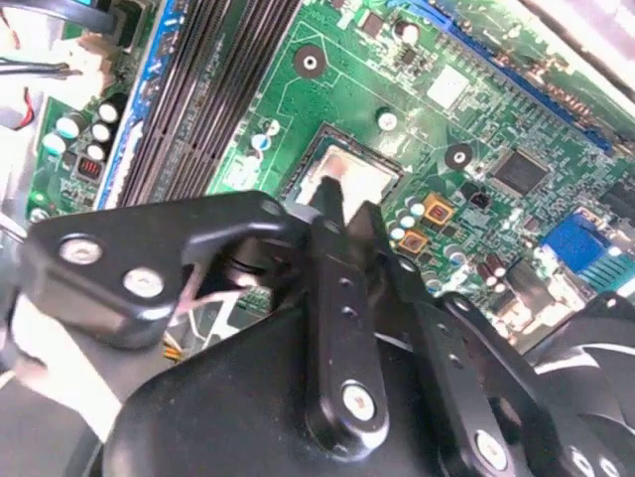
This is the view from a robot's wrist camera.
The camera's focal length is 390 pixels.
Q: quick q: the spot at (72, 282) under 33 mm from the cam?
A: No.
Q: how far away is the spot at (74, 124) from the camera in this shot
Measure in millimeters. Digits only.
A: 148
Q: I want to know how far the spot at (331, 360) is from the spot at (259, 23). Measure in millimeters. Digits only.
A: 118
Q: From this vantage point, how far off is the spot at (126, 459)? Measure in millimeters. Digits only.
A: 49
